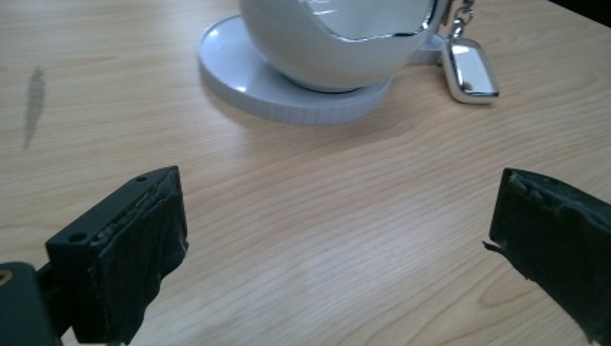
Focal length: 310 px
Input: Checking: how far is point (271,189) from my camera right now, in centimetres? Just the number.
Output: 18.6
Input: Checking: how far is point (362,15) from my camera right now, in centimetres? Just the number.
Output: 26.2
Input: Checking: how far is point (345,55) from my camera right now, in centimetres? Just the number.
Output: 18.7
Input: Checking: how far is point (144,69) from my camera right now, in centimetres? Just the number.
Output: 25.1
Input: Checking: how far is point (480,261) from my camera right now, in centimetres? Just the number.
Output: 17.0
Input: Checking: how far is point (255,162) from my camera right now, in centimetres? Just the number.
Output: 19.9
